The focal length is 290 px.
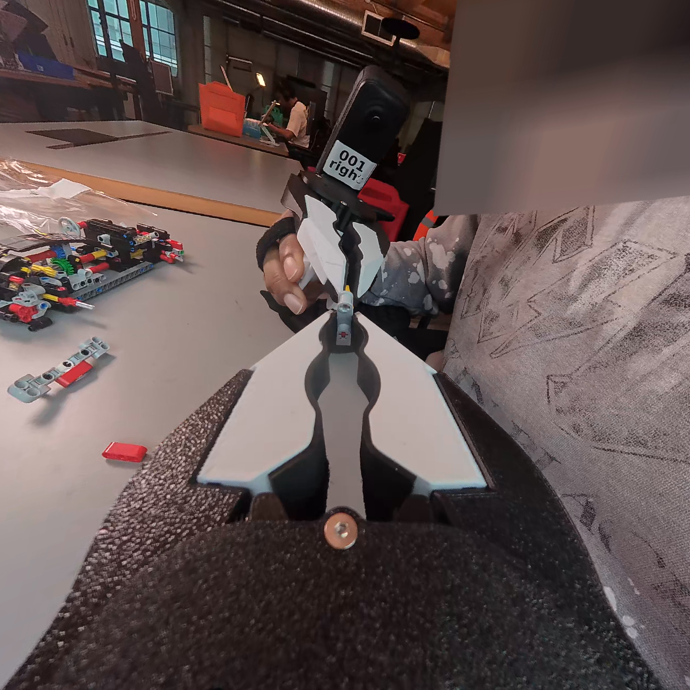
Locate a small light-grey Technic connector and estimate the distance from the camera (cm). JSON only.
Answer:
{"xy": [344, 317], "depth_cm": 14.2}

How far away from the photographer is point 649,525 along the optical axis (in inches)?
5.65

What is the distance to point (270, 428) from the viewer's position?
0.249 ft

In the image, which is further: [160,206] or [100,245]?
[160,206]

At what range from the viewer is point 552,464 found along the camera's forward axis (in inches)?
7.26

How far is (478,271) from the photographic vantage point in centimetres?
29.4

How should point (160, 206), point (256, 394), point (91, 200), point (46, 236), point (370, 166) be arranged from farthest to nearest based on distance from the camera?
point (160, 206), point (91, 200), point (46, 236), point (370, 166), point (256, 394)

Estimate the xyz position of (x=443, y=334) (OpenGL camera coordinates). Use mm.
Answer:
(177, 20, -522)

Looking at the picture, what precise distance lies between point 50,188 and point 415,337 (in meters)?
0.644

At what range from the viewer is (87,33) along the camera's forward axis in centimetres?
345.7

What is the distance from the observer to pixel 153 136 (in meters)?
1.062

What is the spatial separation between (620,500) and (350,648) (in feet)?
0.623

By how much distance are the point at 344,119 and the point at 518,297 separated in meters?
0.192

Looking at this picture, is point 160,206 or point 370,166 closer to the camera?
point 370,166

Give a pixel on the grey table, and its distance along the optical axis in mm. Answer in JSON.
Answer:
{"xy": [168, 336], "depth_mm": 292}

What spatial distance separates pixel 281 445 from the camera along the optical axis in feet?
0.234

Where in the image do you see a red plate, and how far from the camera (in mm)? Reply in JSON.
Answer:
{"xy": [76, 375], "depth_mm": 224}

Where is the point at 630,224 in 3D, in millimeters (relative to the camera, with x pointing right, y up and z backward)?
(170, 72, -172)

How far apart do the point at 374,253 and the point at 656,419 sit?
0.583 ft

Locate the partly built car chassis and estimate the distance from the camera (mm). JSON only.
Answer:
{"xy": [74, 265], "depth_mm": 306}

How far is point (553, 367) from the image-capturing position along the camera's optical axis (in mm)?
187
